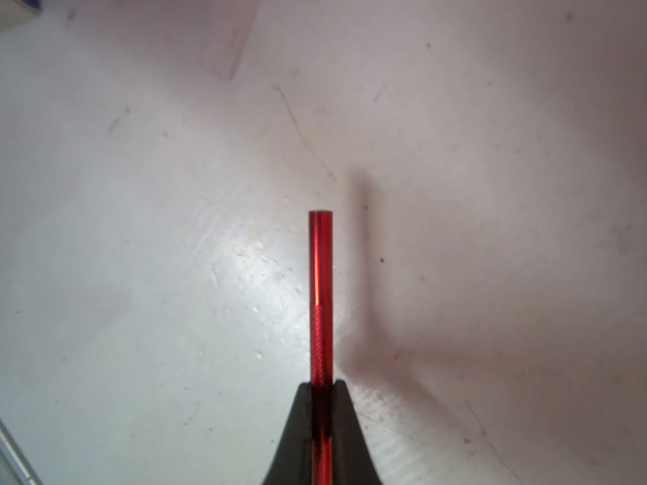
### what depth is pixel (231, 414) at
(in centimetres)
13.3 centimetres.

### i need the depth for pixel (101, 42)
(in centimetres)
Roughly 13.5 centimetres from the viewpoint.

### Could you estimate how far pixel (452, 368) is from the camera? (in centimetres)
Approximately 10.2 centimetres.

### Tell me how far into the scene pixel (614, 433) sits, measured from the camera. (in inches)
Around 3.5 inches.

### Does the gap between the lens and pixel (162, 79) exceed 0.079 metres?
Yes

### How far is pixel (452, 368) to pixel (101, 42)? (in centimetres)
They're about 21.3 centimetres apart.

